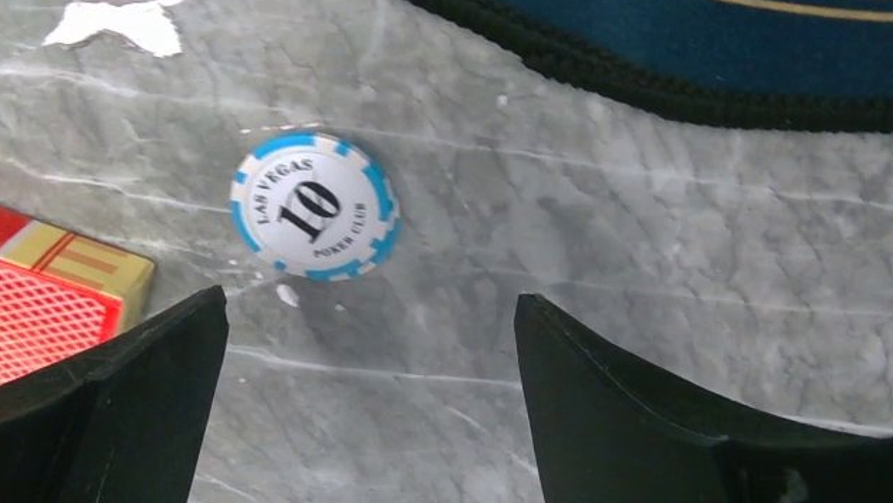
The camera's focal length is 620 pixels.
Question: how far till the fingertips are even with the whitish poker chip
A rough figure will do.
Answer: Roughly 2 cm.

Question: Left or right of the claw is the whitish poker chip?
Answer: That's left.

